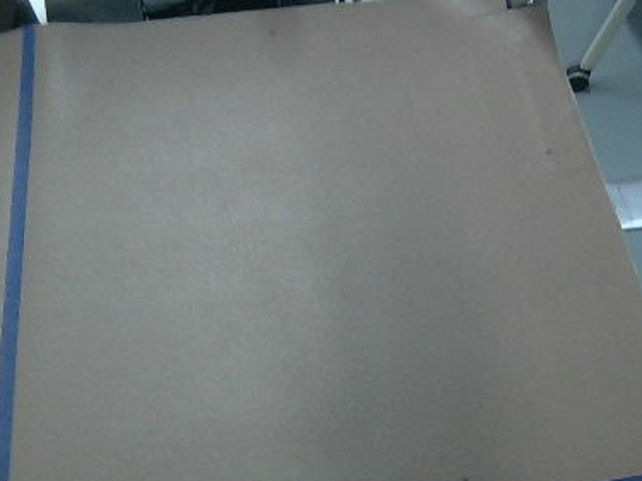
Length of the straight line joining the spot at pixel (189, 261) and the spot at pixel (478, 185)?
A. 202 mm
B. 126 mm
A.
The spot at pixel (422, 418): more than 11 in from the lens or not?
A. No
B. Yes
B.
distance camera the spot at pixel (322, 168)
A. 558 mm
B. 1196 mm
A.
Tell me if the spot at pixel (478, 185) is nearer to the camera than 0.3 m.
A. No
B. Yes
A.
